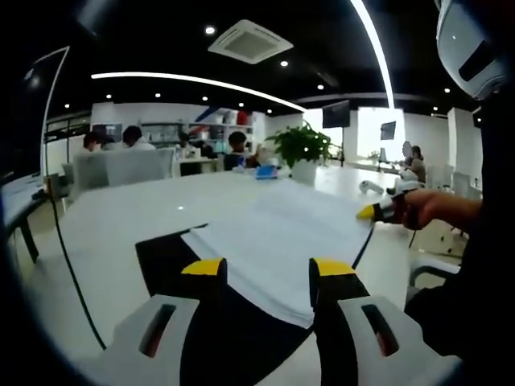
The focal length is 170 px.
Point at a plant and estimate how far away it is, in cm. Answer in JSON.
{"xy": [298, 144], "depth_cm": 83.6}
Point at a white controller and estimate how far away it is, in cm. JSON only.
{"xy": [367, 185], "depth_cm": 70.3}
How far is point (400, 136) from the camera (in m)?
3.692
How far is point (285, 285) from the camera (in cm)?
19.7
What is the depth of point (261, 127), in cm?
636.7
